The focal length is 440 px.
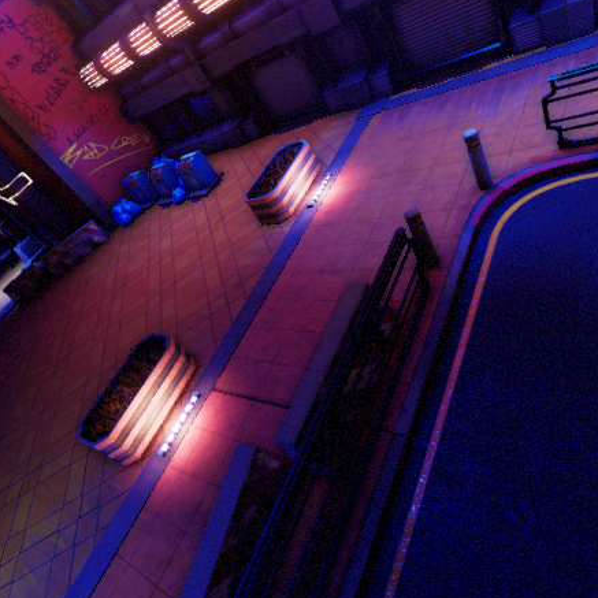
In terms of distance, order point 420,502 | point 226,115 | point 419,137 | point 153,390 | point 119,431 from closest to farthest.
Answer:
point 420,502 → point 119,431 → point 153,390 → point 419,137 → point 226,115

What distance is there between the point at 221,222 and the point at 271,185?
8.00ft

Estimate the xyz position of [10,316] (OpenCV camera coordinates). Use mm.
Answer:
(-11111, 677, 16093)

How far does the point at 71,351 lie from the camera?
11.5 metres

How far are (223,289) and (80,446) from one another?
4.32m

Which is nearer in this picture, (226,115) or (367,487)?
(367,487)

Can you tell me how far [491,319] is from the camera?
617 cm

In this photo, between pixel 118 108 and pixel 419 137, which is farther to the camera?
pixel 118 108

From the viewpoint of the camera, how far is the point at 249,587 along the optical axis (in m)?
3.79

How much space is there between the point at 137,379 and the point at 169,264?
16.8 feet

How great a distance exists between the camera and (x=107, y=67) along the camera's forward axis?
583 inches

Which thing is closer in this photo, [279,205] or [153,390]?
[153,390]

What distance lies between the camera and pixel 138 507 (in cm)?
665

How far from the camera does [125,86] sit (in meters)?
16.5

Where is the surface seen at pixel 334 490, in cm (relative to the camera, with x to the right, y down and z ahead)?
(41, 233, 537)

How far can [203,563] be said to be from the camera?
4545mm

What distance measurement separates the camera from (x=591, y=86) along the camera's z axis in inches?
322

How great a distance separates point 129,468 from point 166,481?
40.0 inches

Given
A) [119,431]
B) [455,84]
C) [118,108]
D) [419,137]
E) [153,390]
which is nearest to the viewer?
[119,431]

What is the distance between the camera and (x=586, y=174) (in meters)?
7.12

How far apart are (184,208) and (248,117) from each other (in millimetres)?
3952

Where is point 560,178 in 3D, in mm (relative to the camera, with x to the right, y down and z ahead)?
(4164, -1937, 7327)

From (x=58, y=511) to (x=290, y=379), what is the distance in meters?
4.86
